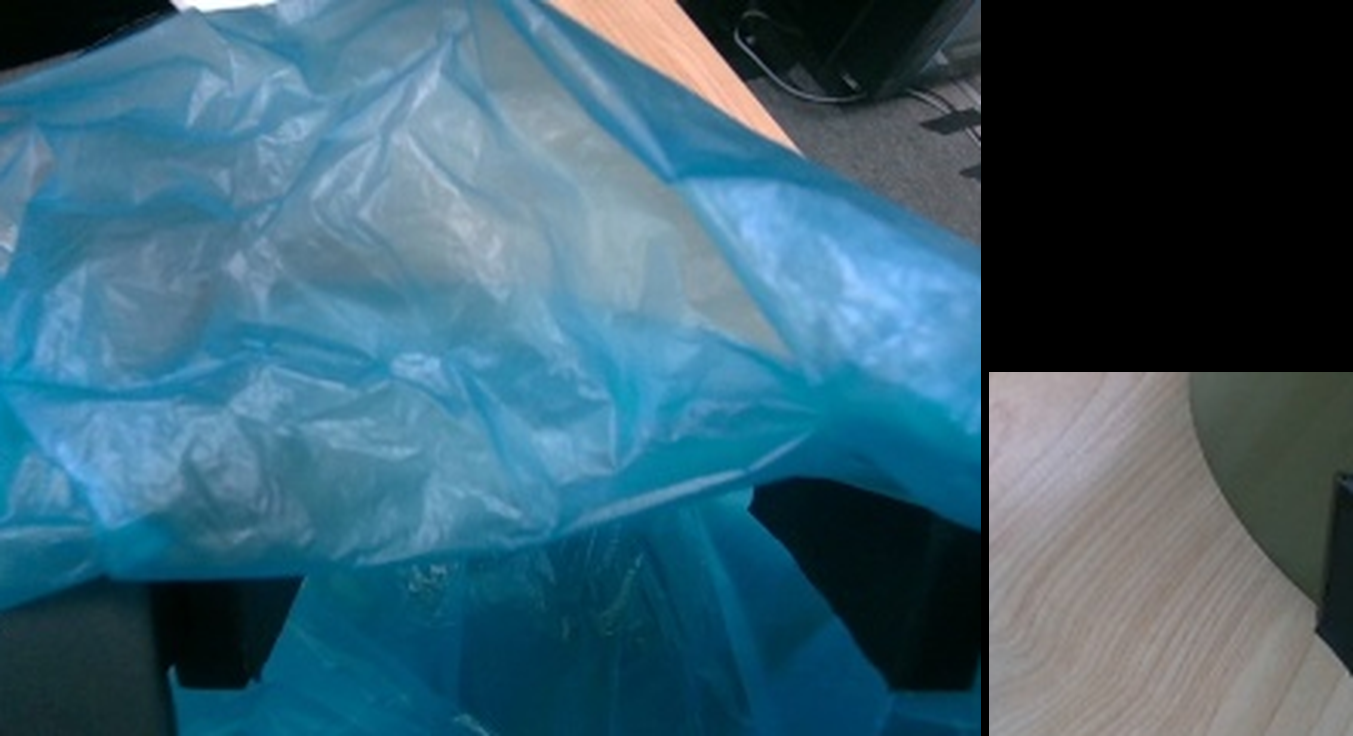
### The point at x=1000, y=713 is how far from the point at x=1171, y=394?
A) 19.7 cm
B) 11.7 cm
B

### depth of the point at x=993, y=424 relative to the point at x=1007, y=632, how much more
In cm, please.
2.7 cm

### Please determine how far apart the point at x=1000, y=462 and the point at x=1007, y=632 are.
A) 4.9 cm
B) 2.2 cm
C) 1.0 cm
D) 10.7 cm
A

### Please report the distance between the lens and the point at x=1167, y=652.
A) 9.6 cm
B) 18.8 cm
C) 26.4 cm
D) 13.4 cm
B

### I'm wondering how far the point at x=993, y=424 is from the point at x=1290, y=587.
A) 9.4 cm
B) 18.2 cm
A

